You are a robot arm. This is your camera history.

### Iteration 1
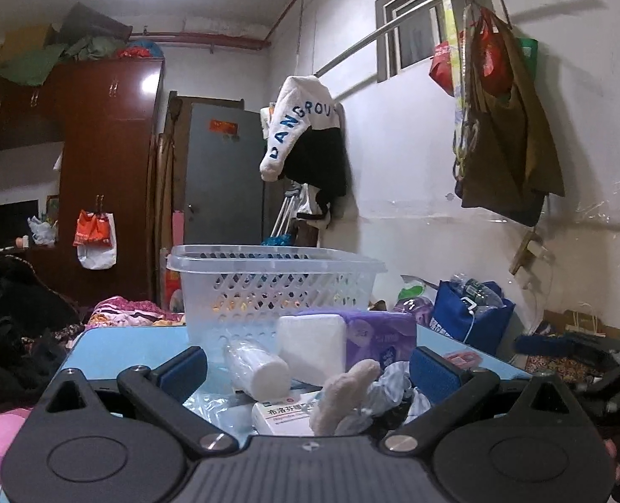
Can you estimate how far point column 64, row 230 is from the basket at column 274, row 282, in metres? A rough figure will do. 2.4 metres

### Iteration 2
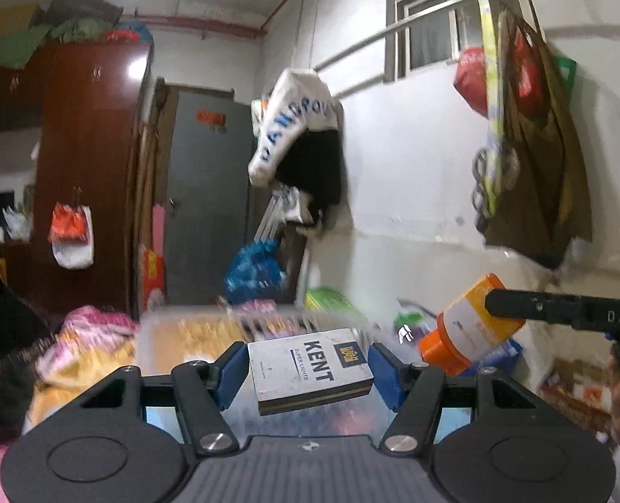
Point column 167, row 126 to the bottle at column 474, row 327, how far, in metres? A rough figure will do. 2.8 metres
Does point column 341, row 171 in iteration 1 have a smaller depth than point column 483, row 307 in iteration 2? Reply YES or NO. NO
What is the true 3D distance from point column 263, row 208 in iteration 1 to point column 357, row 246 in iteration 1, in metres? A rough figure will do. 1.6 metres
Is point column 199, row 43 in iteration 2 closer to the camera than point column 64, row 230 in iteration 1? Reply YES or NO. NO
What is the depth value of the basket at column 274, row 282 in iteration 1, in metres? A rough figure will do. 0.4 metres
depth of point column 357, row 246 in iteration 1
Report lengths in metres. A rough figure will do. 1.5 metres
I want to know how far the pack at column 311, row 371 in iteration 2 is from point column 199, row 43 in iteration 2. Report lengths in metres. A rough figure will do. 3.3 metres
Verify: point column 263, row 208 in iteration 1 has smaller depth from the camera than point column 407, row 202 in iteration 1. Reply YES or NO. NO
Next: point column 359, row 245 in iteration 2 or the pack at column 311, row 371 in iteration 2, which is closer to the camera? the pack at column 311, row 371 in iteration 2
